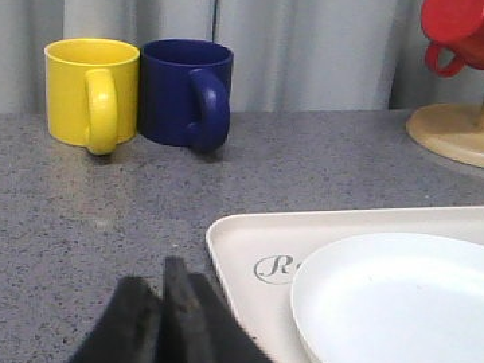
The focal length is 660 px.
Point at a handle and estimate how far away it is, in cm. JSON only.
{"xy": [100, 139], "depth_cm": 57.4}
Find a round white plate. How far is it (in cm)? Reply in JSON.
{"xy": [452, 340], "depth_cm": 38.8}
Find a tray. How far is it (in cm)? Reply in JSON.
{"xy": [258, 252], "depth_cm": 46.7}
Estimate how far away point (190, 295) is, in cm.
10.7
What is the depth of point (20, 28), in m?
0.658
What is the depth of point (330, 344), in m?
0.381
